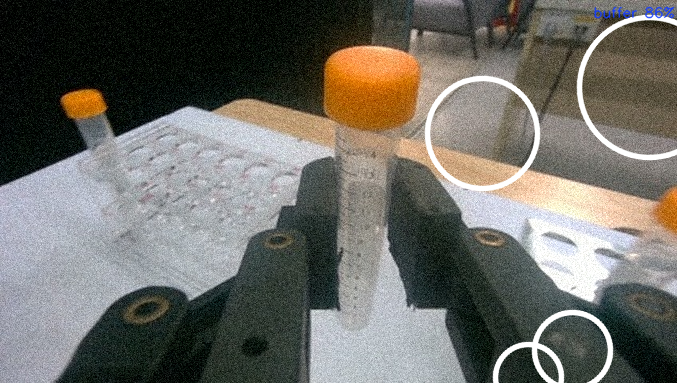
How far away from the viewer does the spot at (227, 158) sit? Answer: 25.5 centimetres
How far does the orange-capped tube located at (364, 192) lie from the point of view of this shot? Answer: 8.5 centimetres
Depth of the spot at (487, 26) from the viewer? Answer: 335.5 centimetres
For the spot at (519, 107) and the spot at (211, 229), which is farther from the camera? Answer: The spot at (519, 107)
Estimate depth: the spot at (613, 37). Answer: 108.4 centimetres
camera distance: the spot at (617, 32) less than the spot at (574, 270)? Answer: No
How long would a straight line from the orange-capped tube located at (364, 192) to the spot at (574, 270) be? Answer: 13.6 centimetres
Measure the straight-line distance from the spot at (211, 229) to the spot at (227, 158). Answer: 7.7 centimetres
